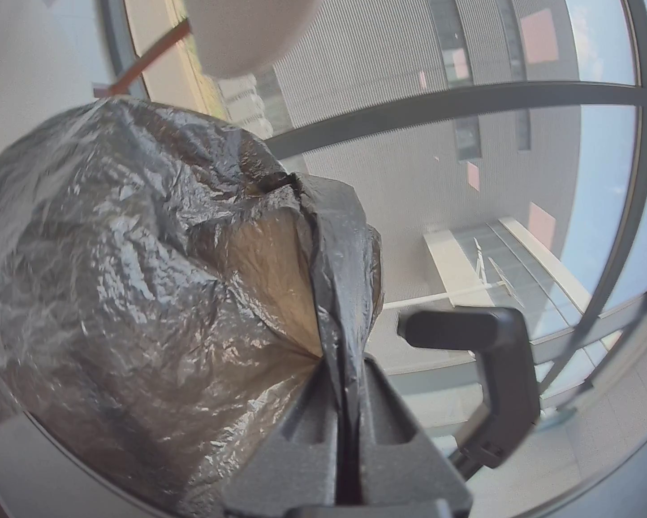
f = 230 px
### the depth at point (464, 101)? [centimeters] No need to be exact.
42 centimeters

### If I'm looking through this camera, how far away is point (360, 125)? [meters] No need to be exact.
0.49 meters

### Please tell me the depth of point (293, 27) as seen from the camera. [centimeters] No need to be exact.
16 centimeters

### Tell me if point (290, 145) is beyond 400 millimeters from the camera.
Yep

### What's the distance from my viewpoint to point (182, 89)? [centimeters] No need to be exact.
61 centimeters

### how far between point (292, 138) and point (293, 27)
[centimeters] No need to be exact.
39 centimeters

